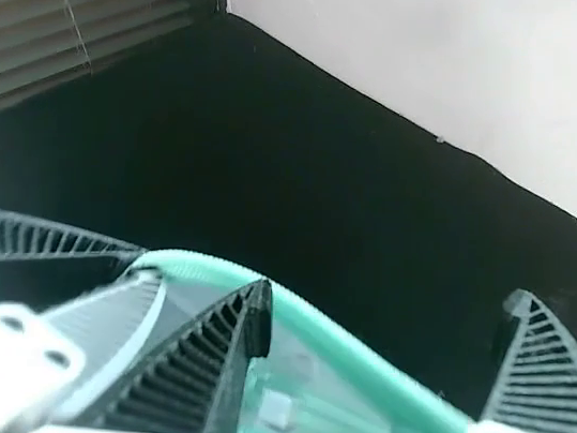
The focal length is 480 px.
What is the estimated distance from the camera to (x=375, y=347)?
0.35 metres

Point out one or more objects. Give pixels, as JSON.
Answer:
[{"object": "slatted window blind", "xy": [49, 26]}, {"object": "pouch", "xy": [318, 337]}]

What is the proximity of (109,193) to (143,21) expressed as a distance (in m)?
0.29

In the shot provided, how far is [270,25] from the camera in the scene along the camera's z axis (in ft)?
2.02

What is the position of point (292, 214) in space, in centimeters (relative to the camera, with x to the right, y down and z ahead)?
(0.4, -0.1, 43.9)

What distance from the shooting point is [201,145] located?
0.50m

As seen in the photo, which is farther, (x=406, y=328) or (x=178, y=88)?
(x=178, y=88)

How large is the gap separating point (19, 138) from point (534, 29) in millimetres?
489

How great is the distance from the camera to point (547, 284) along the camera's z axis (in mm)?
383

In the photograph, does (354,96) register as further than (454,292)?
Yes

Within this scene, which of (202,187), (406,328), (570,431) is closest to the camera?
(570,431)

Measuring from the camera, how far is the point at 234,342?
0.348ft

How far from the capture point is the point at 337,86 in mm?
560

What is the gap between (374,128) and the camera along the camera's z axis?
51.2 cm

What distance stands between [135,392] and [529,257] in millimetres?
389

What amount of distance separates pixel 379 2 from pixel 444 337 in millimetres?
301

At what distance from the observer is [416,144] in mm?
493

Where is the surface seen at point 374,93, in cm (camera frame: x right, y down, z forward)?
(9.4, -13.4, 52.5)
